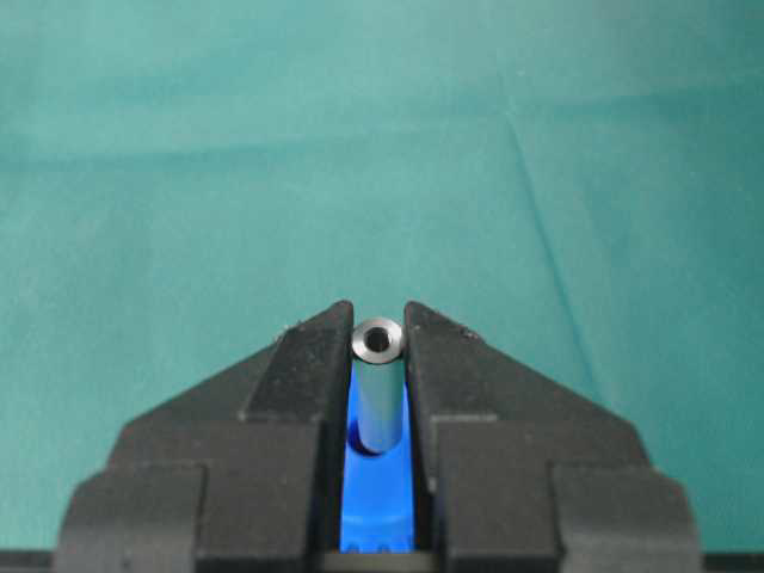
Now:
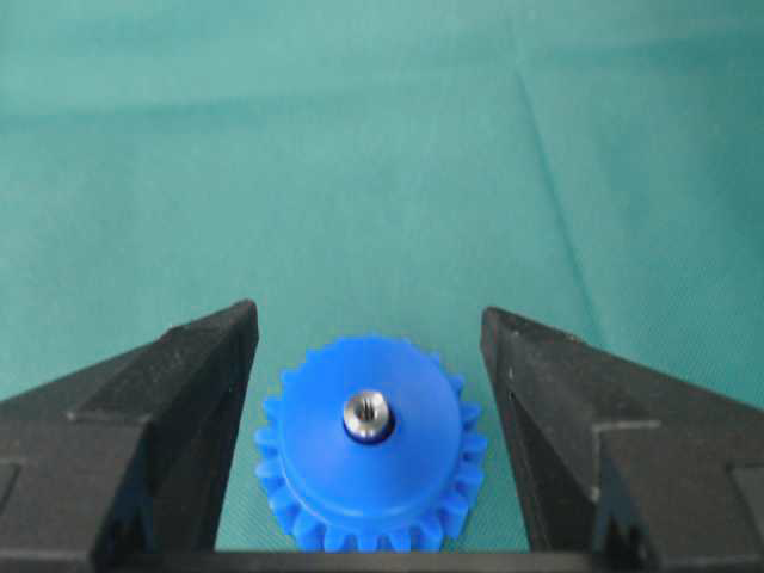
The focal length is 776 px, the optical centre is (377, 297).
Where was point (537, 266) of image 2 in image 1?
[528, 299]
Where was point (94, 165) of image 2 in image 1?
[115, 205]
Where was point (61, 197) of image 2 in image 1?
[84, 235]
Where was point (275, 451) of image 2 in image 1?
hidden
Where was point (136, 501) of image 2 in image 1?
on the gripper
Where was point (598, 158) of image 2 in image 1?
[584, 199]
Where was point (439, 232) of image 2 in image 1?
[437, 267]
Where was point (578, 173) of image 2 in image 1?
[565, 213]
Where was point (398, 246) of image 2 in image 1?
[398, 280]
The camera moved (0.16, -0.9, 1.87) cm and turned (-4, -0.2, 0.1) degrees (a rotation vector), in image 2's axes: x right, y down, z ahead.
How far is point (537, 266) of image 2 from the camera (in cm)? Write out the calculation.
In image 1: (528, 299)
Lens distortion: small
Corrected for the turn = (528, 299) rotated by (4, 0.2, -0.1) degrees = (531, 244)
Parallax in y = 244 - 266 = -22 px
Pixels from centre = 244 - 297 = -53 px
Depth = (focal length × move down - pixels from centre × move ahead) / parallax = (776 × (-0.9) - (-53) × 1.87) / (-22) = (-698.4 - (-99.11)) / (-22) = -599.29 / (-22) = 27.2 cm
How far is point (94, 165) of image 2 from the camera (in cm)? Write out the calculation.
In image 1: (115, 205)
Lens distortion: small
Corrected for the turn = (115, 205) rotated by (4, 0.2, -0.1) degrees = (115, 150)
Parallax in x = 115 - 94 = 21 px
Pixels from centre = 115 - 377 = -262 px
Depth = (focal length × move right - pixels from centre × move ahead) / parallax = (776 × 0.16 - (-262) × 1.87) / 21 = (124.16 - (-489.94)) / 21 = 614.1 / 21 = 29.2 cm
